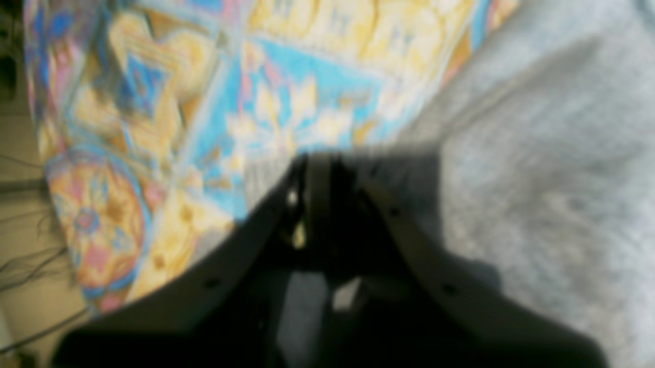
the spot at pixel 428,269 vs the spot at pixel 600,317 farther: the spot at pixel 600,317
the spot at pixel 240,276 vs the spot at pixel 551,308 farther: the spot at pixel 551,308
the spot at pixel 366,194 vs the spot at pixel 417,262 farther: the spot at pixel 366,194
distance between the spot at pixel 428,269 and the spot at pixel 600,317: 8.5 cm
